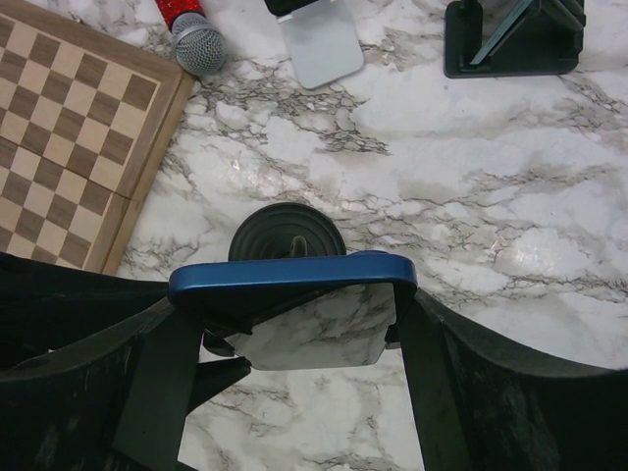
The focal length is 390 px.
Query: How far does the camera sit from point (x=516, y=154)? Use a full sentence.
Result: In camera coordinates, point (x=516, y=154) has a depth of 0.355 meters.
Query: Is point (x=182, y=158) out past 0.8 meters from the camera? Write 1 for yes and 0 for no.
Result: 0
Query: What's the range from the camera to point (x=49, y=52)? Use a full sentence.
Result: Point (x=49, y=52) sits 0.406 meters from the camera.
Query: Guess how far point (x=69, y=414) is from the lens. Use a full sentence.
Result: Point (x=69, y=414) has a depth from the camera of 0.067 meters.
Query: what is distance of point (x=517, y=104) to the camera
Use a full sentence.
Result: The distance from the camera to point (x=517, y=104) is 0.354 meters.
Query: Find the depth of point (x=545, y=124). Use a full sentence.
Result: In camera coordinates, point (x=545, y=124) has a depth of 0.351 meters.
Query: Need depth of point (x=351, y=296) from the camera. Use a full sentence.
Result: Along the camera's viewing axis, point (x=351, y=296) is 0.120 meters out.
